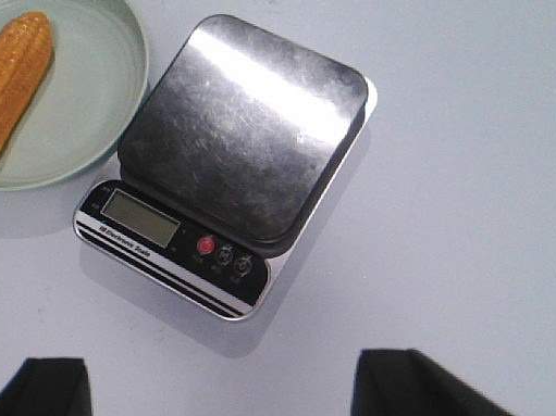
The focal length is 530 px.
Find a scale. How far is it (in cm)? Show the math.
Position in the image: (232, 151)
Edge pixels: (155, 280), (292, 42)
Size in the image = sqrt((292 - 155)^2 + (280 - 42)^2) = 275 px
Physical size: about 19.6 cm
Depth = focal length * physical size / size in the image = 530 * 19.6 / 275 = 37.8 cm
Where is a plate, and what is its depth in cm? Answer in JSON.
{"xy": [87, 98], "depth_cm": 42.4}
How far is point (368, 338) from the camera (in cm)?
35.6
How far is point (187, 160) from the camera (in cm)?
36.5
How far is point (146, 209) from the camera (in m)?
0.372
